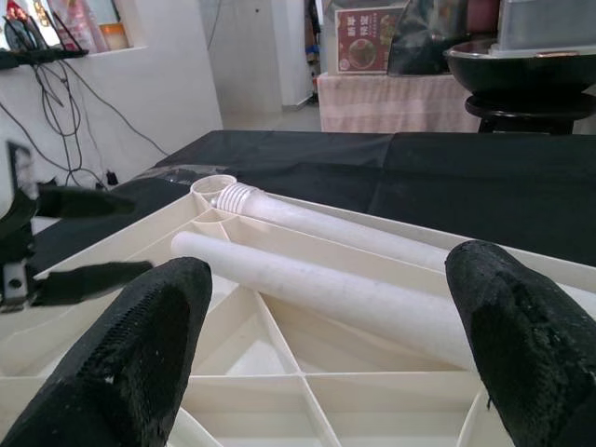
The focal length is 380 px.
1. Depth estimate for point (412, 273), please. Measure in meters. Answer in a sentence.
Seen from the camera, point (412, 273) lies at a depth of 0.24 m.
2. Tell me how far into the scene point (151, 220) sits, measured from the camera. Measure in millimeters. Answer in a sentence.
Looking through the camera, point (151, 220) is about 382 mm away.
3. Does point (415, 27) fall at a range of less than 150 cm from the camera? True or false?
true
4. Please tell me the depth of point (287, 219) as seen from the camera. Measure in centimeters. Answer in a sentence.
Point (287, 219) sits 34 cm from the camera.
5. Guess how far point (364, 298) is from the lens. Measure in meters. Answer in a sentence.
From the lens, point (364, 298) is about 0.21 m away.
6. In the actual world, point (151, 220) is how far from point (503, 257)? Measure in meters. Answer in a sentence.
The Euclidean distance from point (151, 220) to point (503, 257) measures 0.35 m.
